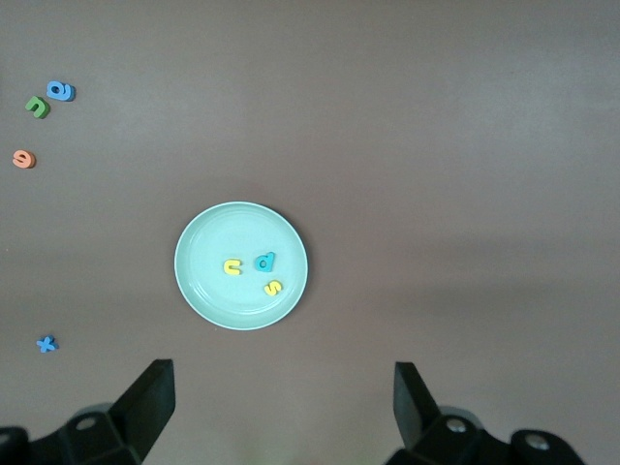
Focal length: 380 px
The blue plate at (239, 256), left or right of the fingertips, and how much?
About 3.8 inches to the left, I think.
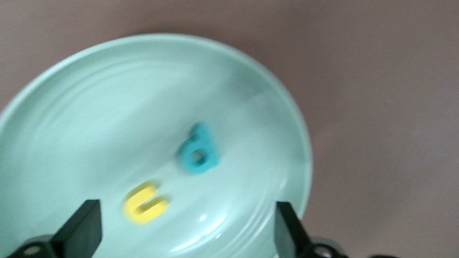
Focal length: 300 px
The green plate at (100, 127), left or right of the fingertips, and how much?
About 2.2 inches to the left, I think.
